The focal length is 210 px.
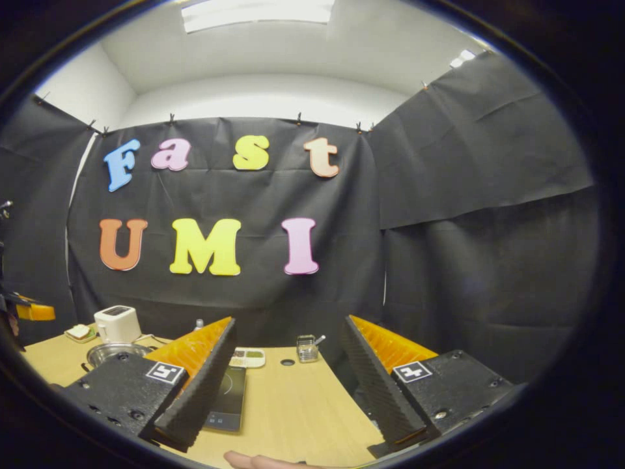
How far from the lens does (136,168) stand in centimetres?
86.3

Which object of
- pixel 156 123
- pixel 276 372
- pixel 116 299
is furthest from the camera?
pixel 156 123

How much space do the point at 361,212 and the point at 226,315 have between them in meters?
0.928

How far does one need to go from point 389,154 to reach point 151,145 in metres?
1.456

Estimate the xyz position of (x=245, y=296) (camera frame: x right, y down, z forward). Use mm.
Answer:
(-317, 339, 924)

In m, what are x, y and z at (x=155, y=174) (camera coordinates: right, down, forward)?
(-0.895, -0.412, 0.912)

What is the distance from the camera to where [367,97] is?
181.0 centimetres

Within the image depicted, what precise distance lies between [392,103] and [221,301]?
9.245 ft

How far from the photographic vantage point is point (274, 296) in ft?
3.136

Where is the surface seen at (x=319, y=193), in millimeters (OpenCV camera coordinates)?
(40, -251, 1121)

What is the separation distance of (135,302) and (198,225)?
1.980 feet

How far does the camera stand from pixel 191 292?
0.857 metres

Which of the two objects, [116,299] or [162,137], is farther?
[162,137]

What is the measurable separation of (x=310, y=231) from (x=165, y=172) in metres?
0.918

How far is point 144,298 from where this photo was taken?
0.763m

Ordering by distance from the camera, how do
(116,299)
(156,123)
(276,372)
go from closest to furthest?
(276,372), (116,299), (156,123)

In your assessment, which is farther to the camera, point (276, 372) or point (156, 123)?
point (156, 123)

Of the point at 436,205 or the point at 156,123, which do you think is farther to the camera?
the point at 156,123

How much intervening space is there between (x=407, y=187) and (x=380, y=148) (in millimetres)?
390

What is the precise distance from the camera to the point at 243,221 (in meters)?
1.011

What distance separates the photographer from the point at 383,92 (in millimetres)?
1976

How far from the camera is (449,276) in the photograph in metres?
0.662

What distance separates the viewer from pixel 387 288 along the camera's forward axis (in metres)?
1.006
